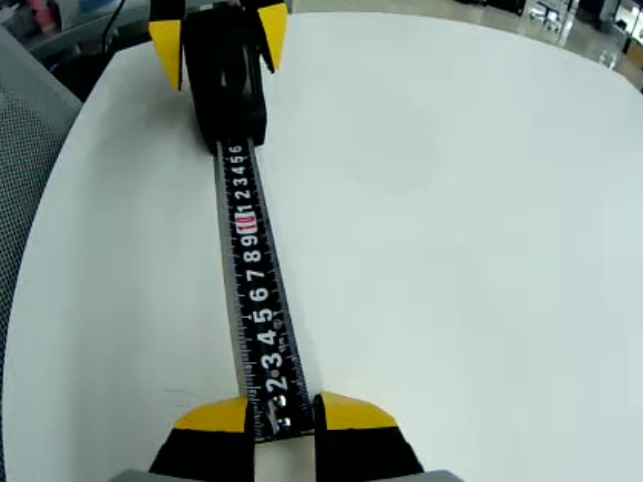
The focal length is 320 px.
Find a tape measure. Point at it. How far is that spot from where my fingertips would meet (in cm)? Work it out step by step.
Where the fingertips would meet: pixel (298, 392), depth ≈ 12.5 cm
Tape measure: pixel (269, 356), depth ≈ 12.7 cm
Ahead = object depth - fingertip depth = 12.7 - 12.5 = 0.2 cm
Right of the fingertips ≈ -1.2 cm
Down from the fingertips ≈ -1.6 cm
Distance = √(ahead² + right² + down²) = √(0.2² + (-1.2)² + (-1.6)²) = 2.0 cm
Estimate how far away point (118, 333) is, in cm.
14.4
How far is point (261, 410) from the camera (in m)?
0.112
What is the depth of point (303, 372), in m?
0.124
